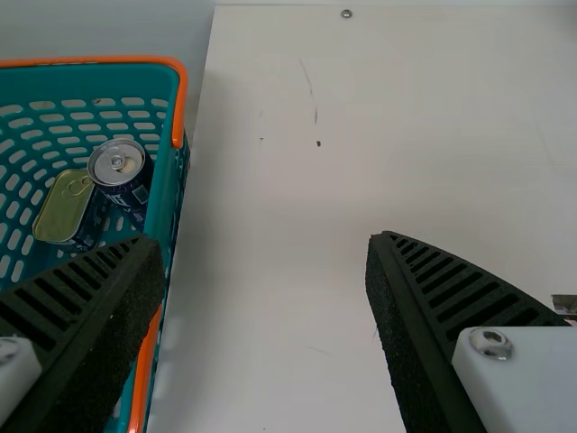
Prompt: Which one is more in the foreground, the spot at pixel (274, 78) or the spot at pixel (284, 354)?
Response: spot at pixel (284, 354)

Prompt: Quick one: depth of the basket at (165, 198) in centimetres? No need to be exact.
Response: 27

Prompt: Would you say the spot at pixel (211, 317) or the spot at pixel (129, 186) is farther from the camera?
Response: spot at pixel (129, 186)

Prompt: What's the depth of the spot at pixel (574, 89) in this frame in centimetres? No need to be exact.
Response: 39

